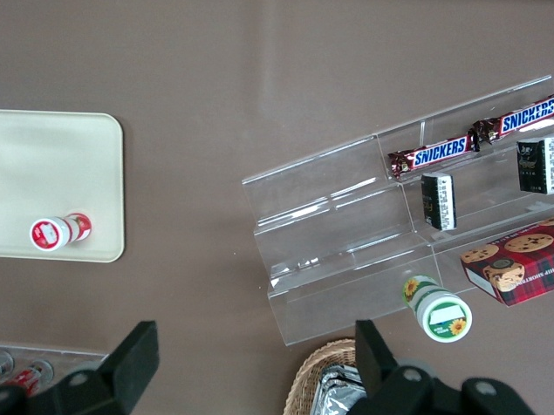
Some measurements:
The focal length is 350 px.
Find the distance between the point at (181, 234) and the camera. Give it in inches. Round it.
=> 24 inches
Find the distance between the point at (392, 244) and the camera. Give it in inches. Round it.
=> 23 inches
Need depth of the point at (398, 114) from the camera. Give it in inches. Round it.
=> 22 inches
If you stretched a string from the point at (240, 159) straight to the point at (273, 302), how long would it be in inches? Round it.
=> 9 inches
How much is the distance from the point at (398, 114) to the point at (272, 100) in inches? Round it.
=> 8 inches
